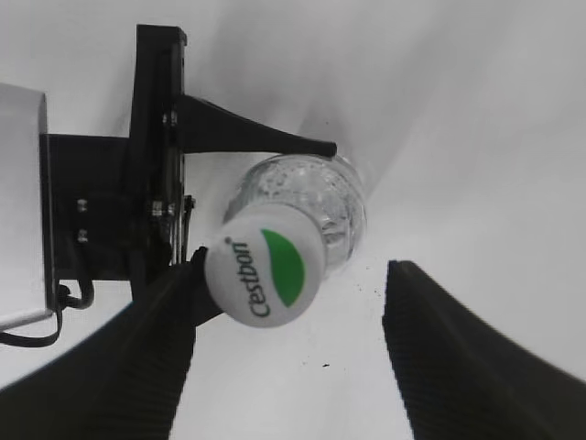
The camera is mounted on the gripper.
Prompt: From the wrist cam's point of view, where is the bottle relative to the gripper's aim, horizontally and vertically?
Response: 0.1 centimetres to the right / 2.0 centimetres up

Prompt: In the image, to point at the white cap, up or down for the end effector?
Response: up

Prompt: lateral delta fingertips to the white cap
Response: 0.6 centimetres to the left

